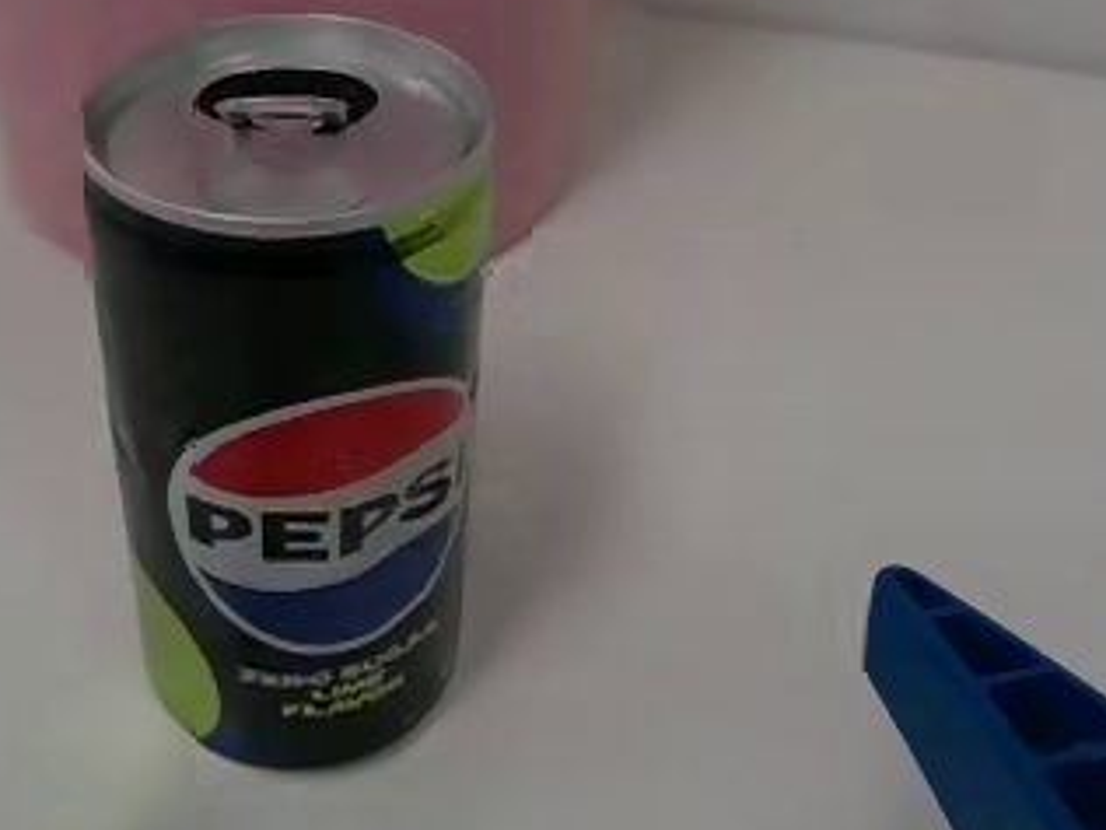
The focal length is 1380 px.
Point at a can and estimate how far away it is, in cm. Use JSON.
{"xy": [285, 267], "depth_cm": 15.8}
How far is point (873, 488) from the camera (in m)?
0.260
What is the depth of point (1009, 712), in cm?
12.0
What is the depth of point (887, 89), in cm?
39.3
